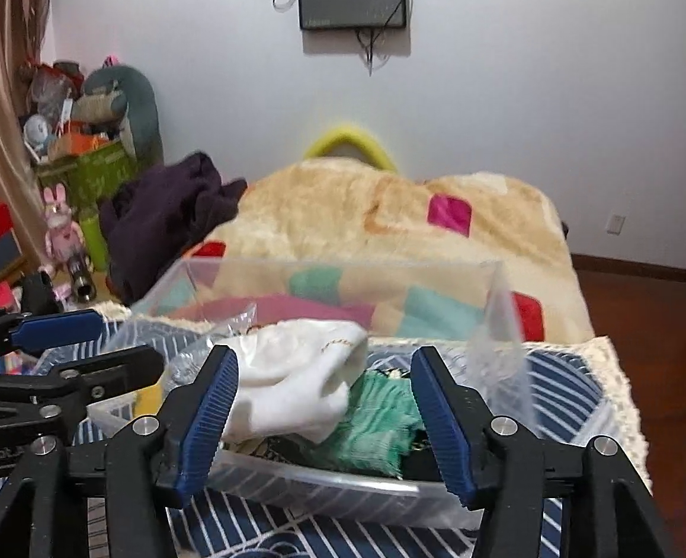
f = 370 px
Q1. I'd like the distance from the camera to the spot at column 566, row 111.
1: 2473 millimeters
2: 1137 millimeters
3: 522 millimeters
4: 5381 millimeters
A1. 2

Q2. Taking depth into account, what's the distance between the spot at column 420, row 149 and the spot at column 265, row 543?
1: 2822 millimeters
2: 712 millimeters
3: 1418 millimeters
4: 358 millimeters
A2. 3

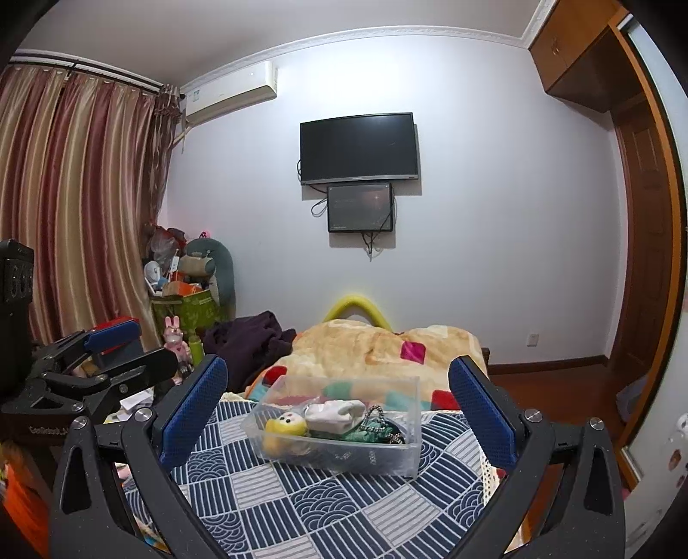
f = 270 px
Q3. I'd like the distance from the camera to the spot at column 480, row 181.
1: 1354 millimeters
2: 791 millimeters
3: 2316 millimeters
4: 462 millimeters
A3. 1

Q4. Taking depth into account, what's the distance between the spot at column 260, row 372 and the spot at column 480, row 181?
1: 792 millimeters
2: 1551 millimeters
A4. 2

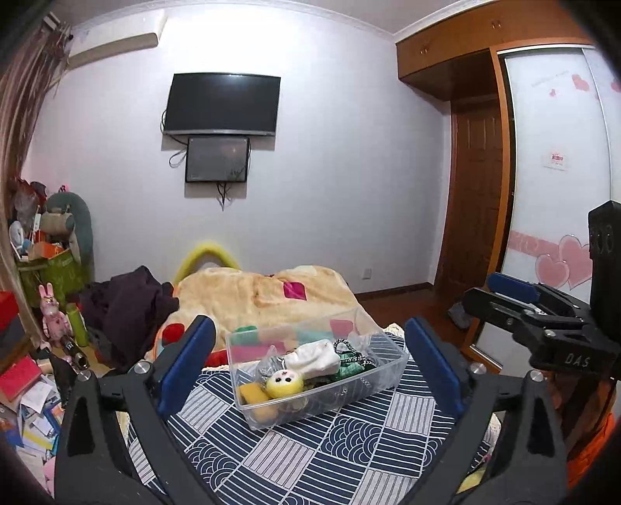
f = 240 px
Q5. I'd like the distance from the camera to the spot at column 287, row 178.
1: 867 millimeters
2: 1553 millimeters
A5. 2

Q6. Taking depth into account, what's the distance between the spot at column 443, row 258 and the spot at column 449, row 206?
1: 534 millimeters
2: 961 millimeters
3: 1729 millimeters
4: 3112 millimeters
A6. 1

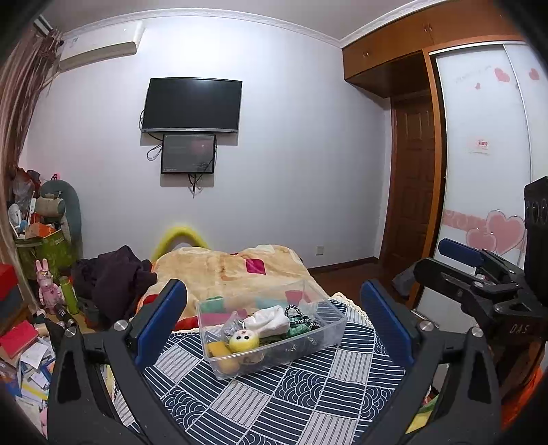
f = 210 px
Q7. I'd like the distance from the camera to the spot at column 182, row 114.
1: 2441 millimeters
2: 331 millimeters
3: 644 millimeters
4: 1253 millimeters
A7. 4

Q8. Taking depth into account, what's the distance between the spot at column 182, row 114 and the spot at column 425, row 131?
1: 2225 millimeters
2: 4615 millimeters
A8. 1

